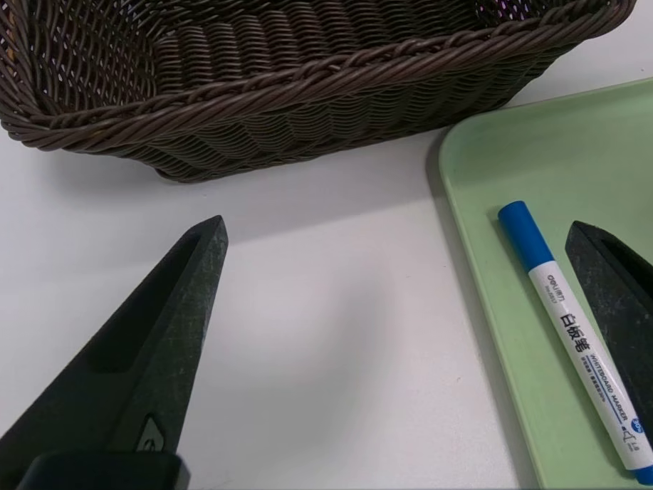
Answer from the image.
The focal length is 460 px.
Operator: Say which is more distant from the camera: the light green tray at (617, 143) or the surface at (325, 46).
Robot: The surface at (325, 46) is more distant.
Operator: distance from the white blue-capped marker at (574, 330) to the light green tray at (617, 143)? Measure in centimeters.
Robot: approx 13.1 centimetres
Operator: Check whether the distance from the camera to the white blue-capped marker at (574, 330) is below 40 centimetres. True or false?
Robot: True.
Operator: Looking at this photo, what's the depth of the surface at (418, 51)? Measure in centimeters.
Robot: The depth is 19.7 centimetres.
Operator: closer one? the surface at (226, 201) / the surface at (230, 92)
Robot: Should be the surface at (230, 92).
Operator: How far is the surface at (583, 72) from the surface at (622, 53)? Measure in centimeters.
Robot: Around 3.2 centimetres.
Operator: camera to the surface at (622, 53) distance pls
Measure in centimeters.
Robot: 29.7 centimetres, roughly.
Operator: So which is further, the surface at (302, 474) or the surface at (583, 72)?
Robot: The surface at (583, 72), it's more distant.
